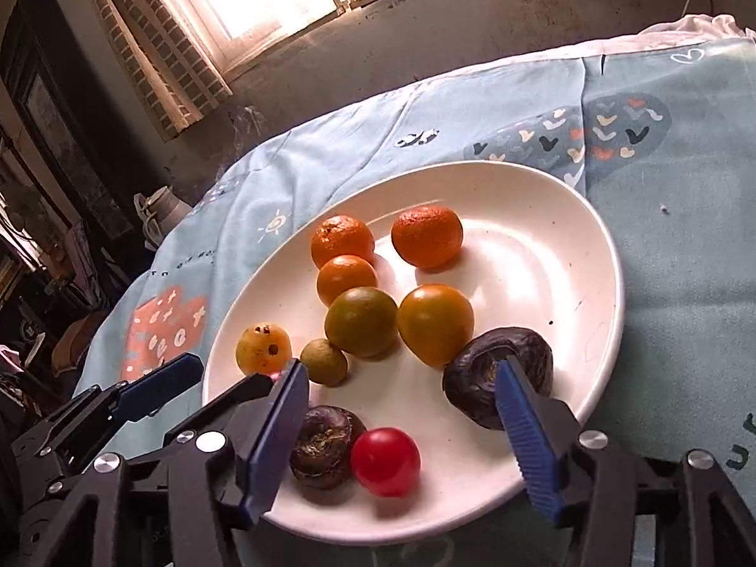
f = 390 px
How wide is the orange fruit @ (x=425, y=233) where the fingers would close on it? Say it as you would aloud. Four centimetres
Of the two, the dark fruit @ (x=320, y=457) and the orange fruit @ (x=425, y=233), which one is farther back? The orange fruit
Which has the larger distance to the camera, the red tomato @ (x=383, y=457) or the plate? The plate
